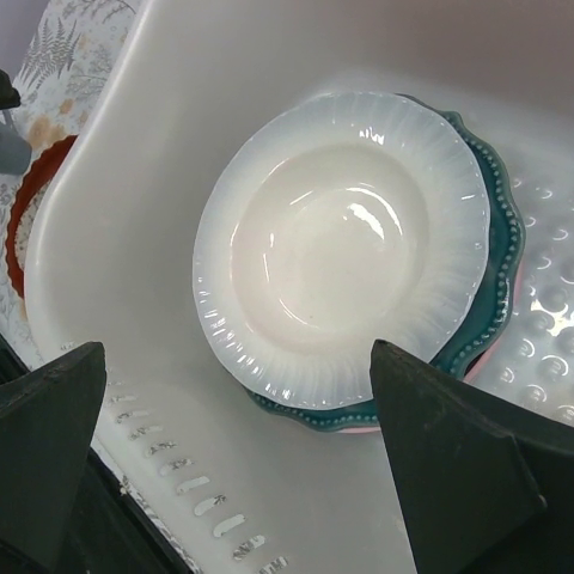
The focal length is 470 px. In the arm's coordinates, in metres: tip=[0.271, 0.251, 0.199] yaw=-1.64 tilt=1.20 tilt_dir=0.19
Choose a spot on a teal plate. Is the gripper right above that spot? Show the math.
Teal plate: pixel (484, 323)
Going straight down, the gripper lands at: (358, 374)
Error right in the picture ≈ 0.059 m
Error up in the picture ≈ 0.024 m
Picture right, in the arm's axes = (cos(yaw), sin(yaw)) = (cos(-1.64), sin(-1.64)) = (-0.069, -0.998)
Picture up, in the arm's axes = (-sin(yaw), cos(yaw)) = (0.998, -0.069)
Move = error right × picture right + error up × picture up = 0.059 × (-0.069, -0.998) + 0.024 × (0.998, -0.069) = (0.020, -0.061) m
Target = tip + move = (0.271, 0.251) + (0.020, -0.061) = (0.291, 0.190) m
Distance to move = √(0.020² + (-0.061)²) = 0.064 m
Lined up (within 0.02 m)? 0.064 ≥ 0.02, so no
